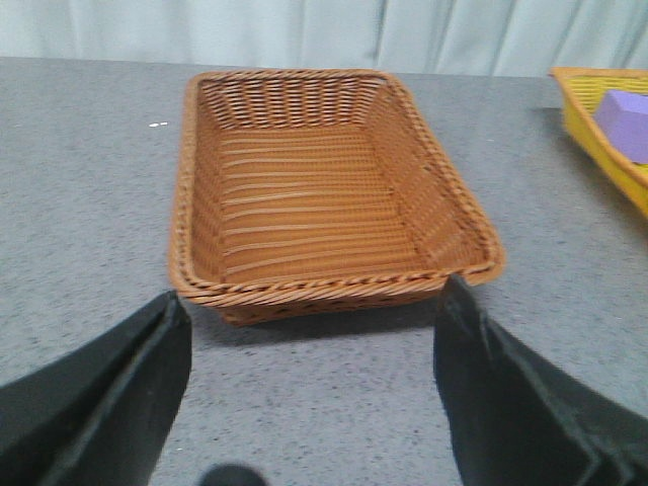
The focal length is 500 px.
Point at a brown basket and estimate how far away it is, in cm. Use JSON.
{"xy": [322, 201], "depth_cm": 48.8}
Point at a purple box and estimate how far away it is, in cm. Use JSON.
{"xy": [622, 111], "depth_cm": 55.3}
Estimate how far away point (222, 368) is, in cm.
35.1
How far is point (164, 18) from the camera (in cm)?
68.7
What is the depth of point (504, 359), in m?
0.085
